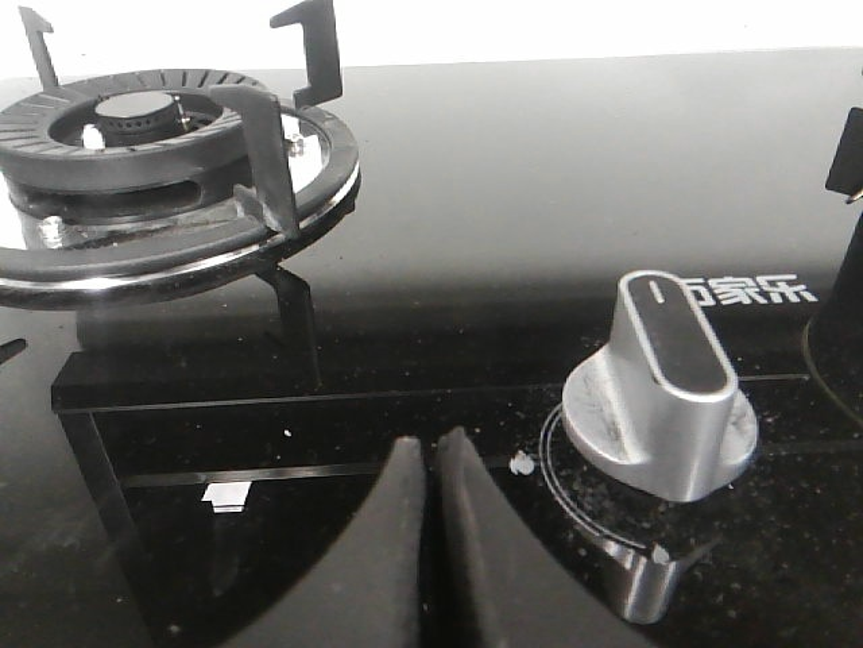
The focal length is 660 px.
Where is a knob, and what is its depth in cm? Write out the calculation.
Location: (657, 412)
Edge pixels: (624, 482), (708, 325)
Size in the image = sqrt((708 - 624)**2 + (482 - 325)**2) = 178 px
Physical size ~ 3.9 cm
Depth = focal length * physical size / size in the image = 660 * 3.9 / 178 = 14.5 cm
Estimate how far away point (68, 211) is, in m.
0.271
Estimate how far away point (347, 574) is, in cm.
6.6
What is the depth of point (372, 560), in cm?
6.9
